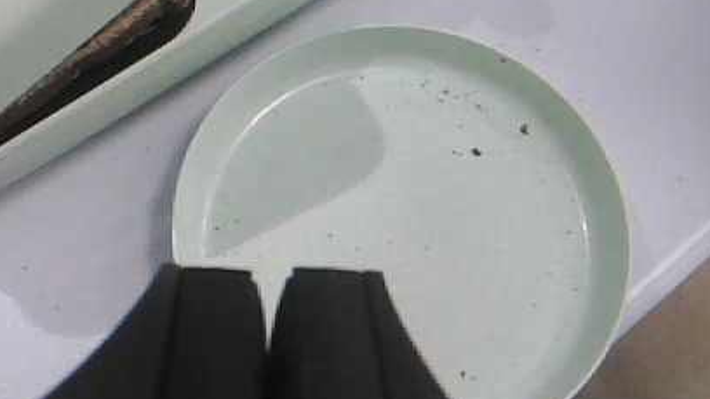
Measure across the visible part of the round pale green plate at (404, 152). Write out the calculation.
Actual size ~ 18.3 cm
Edges: (228, 92), (617, 321)
Apparent size = sqrt((617 - 228)**2 + (321 - 92)**2) = 451 px
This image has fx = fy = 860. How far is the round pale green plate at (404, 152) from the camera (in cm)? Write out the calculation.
Distance = focal length * actual size / apparent size = 860 * 18.3 / 451 = 34.9 cm
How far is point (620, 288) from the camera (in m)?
0.336
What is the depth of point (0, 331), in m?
0.358
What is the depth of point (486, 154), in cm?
37.8
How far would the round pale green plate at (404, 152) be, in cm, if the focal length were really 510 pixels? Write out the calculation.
Distance = focal length * actual size / apparent size = 510 * 18.3 / 451 = 20.7 cm
